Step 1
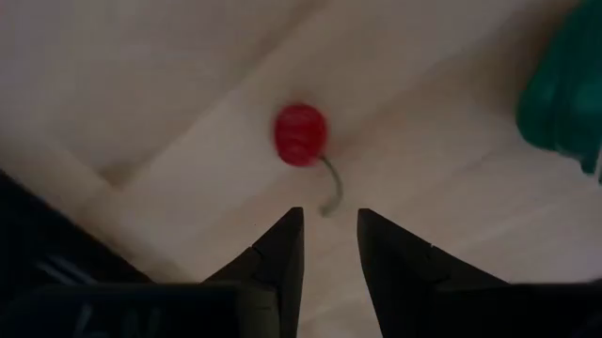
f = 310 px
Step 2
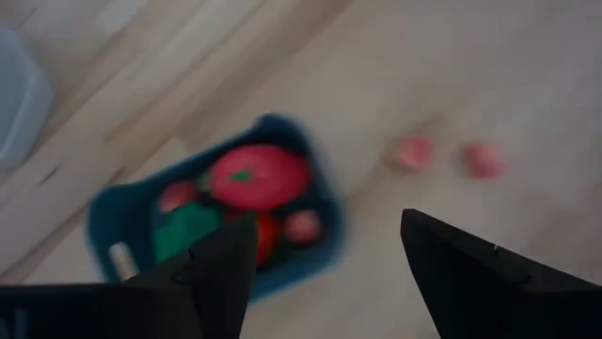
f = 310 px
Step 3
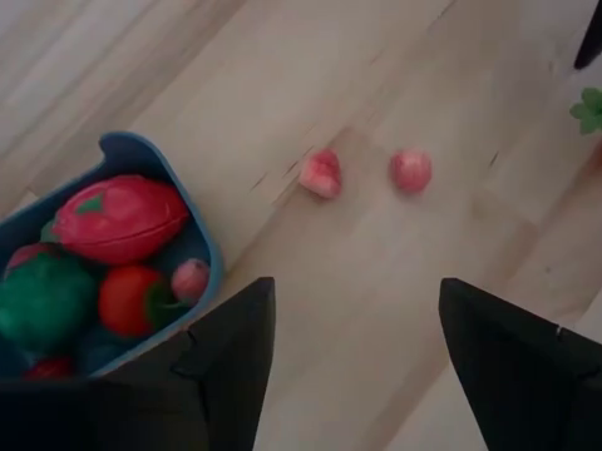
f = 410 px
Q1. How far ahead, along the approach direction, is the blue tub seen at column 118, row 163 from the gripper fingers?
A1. roughly 120 millimetres

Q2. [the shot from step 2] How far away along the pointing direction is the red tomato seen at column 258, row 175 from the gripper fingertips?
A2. roughly 85 millimetres

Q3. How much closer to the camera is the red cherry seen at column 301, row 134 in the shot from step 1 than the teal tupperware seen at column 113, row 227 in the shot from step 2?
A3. 79 millimetres

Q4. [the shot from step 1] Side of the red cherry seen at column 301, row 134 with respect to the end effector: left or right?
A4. left

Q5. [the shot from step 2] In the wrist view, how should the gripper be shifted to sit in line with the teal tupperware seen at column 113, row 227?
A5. 139 millimetres left / 49 millimetres down

